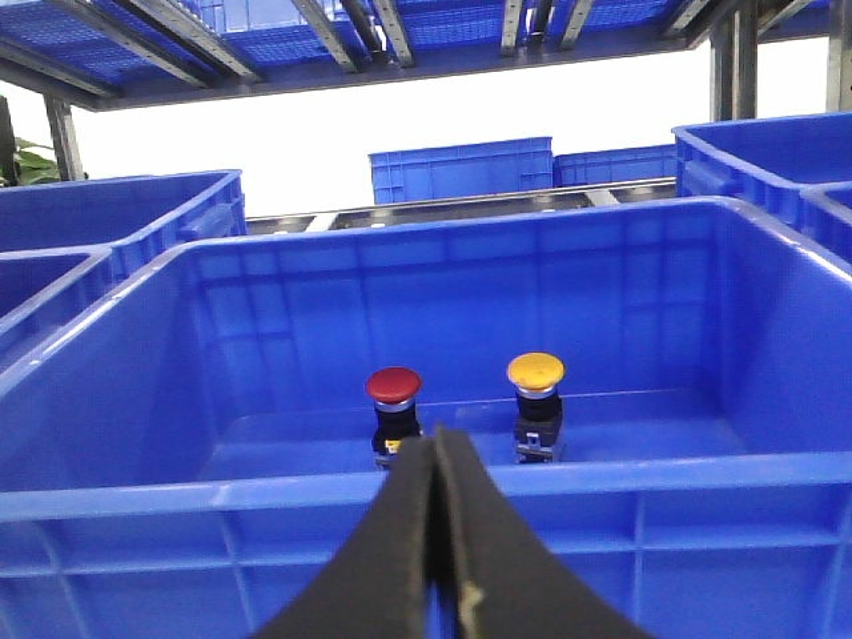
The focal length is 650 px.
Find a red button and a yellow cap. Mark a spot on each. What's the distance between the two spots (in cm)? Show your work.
Red button: at (394, 385), depth ≈ 45.8 cm
Yellow cap: at (534, 372), depth ≈ 45.0 cm
Gap across the image ≈ 9.7 cm
Depth gap = 45.8 - 45.0 = 0.8 cm
Total distance = √(gap across the image² + depth gap²) = √(9.7² + 0.8²) = 9.7 cm
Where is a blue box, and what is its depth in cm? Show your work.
Location: (513, 165)
Edges: (373, 179), (551, 162)
Apparent size = √((551 - 373)² + (179 - 162)²) = 179 px
Physical size ≈ 43.0 cm
Distance from the camera = focal length × physical size / apparent size = 650 × 43.0 / 179 = 156.1 cm
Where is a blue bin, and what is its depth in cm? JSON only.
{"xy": [188, 471], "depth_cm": 48.8}
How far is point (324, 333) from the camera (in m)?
0.542
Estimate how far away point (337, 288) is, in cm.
52.6
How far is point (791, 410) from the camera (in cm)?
40.0
